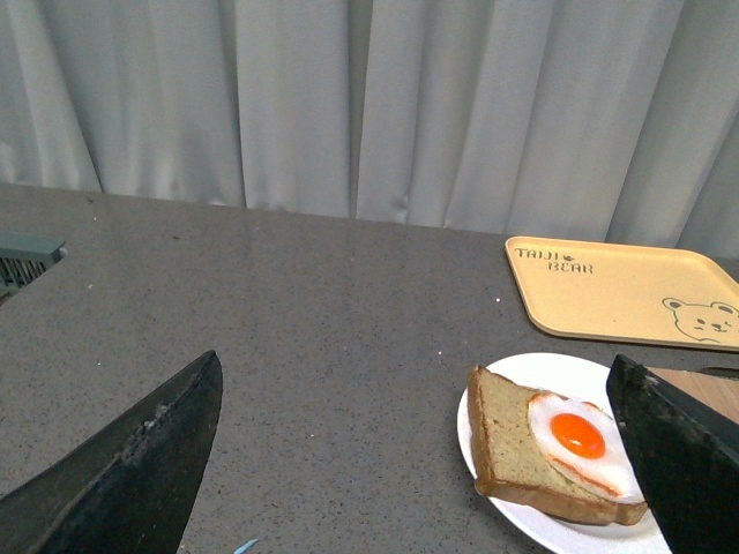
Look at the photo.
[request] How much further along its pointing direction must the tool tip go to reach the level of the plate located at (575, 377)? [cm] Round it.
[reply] Close to 27 cm.
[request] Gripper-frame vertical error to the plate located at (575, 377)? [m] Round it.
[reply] Shift 0.24 m down.
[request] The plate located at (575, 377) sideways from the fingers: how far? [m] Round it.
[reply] Estimate: 0.20 m to the right.
